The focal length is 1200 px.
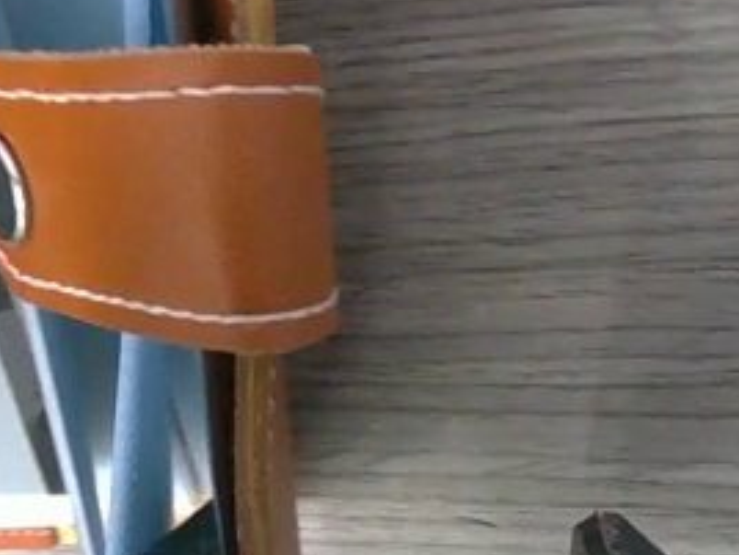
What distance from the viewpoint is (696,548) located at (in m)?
0.15

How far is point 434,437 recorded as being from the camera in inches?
6.40

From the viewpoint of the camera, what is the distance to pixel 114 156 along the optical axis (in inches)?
4.22

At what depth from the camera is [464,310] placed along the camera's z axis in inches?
6.15

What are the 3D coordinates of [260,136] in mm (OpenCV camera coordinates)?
(-9, -12, 107)

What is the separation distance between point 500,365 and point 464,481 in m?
0.02

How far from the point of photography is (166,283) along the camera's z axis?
109mm

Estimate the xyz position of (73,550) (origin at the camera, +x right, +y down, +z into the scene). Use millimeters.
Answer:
(-48, 44, 192)

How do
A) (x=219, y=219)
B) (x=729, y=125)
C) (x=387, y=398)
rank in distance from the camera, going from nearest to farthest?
(x=219, y=219) → (x=729, y=125) → (x=387, y=398)

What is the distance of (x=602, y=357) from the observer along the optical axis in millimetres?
151

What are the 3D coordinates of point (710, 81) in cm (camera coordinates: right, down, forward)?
(3.9, -2.2, 13.8)

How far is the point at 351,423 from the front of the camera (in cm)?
16.7

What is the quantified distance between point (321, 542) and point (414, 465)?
0.81 inches

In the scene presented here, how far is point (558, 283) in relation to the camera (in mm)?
151

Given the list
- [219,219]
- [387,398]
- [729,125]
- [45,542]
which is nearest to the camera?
[219,219]

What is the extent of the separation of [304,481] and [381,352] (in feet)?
0.08

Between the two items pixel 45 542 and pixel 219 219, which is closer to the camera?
pixel 219 219

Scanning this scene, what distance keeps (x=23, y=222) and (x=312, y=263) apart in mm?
28

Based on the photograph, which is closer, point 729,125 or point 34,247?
point 34,247

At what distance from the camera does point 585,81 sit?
0.470 feet
